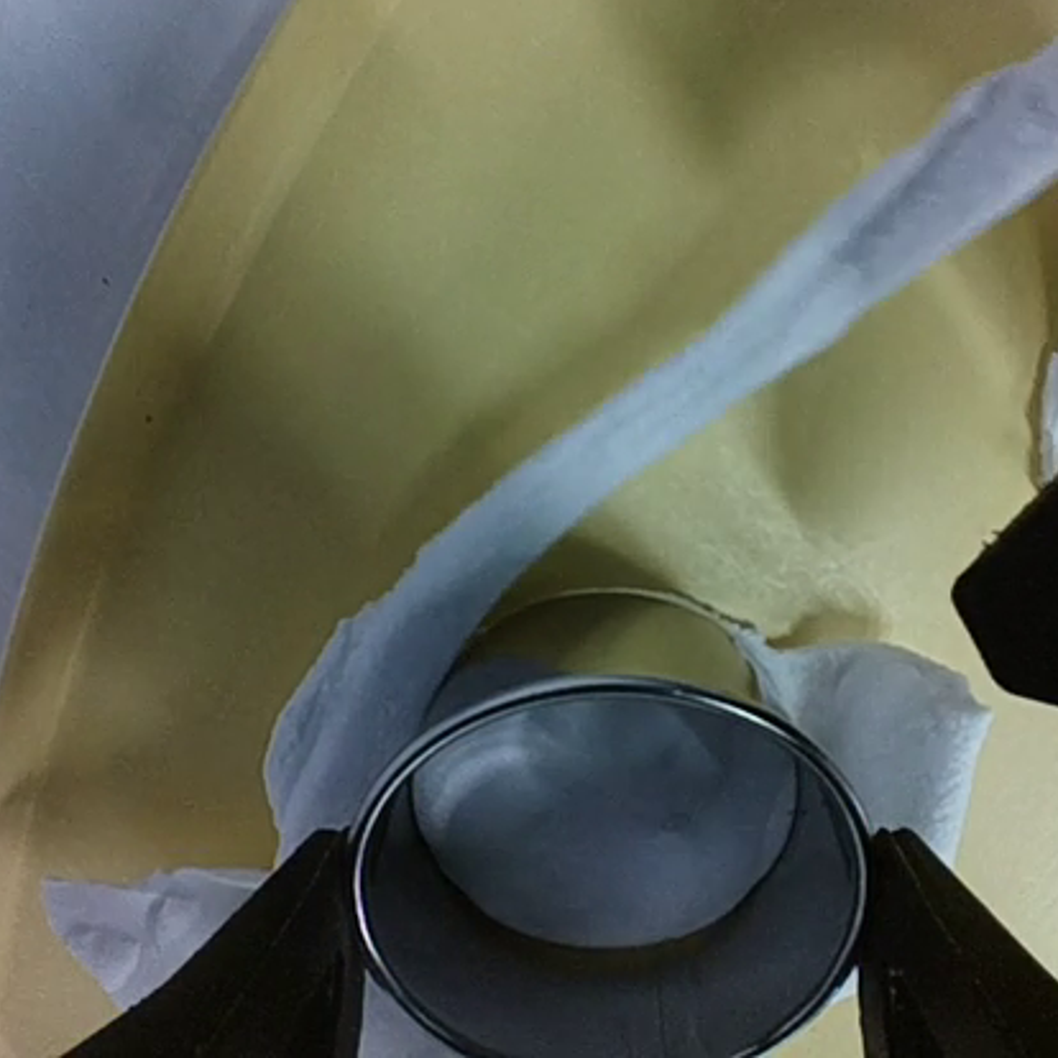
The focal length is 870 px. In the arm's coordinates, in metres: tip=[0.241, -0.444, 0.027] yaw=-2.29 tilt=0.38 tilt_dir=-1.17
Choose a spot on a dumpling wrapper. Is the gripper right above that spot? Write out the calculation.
Dumpling wrapper: pixel (594, 816)
Spot straight below the gripper: (604, 803)
Error right in the image: about -0.001 m
Error up in the image: about -0.002 m
Image right, in the arm's axes = (cos(yaw), sin(yaw)) = (cos(-2.29), sin(-2.29)) = (-0.659, -0.752)
Image up, in the arm's axes = (-sin(yaw), cos(yaw)) = (0.752, -0.659)
Move = error right * image right + error up * image up = -0.001 * (-0.659, -0.752) + (-0.002) * (0.752, -0.659) = (-0.001, 0.002) m
New position = tip + move = (0.241, -0.444) + (-0.001, 0.002) = (0.240, -0.442) m
Length of the move = sqrt((-0.001)^2 + 0.002^2) = 0.002 m
Lined up (within 0.02 m)? 0.002 < 0.02, so yes
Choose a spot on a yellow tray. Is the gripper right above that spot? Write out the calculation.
Yellow tray: pixel (514, 116)
Spot straight below the gripper: (604, 803)
Error right in the image: about -0.010 m
Error up in the image: about 0.091 m
Image right, in the arm's axes = (cos(yaw), sin(yaw)) = (cos(-2.29), sin(-2.29)) = (-0.659, -0.752)
Image up, in the arm's axes = (-sin(yaw), cos(yaw)) = (0.752, -0.659)
Move = error right * image right + error up * image up = -0.010 * (-0.659, -0.752) + 0.091 * (0.752, -0.659) = (0.075, -0.052) m
New position = tip + move = (0.241, -0.444) + (0.075, -0.052) = (0.316, -0.496) m
Length of the move = sqrt(0.075^2 + (-0.052)^2) = 0.091 m
Lined up (within 0.02 m)? 0.091 >= 0.02, so no
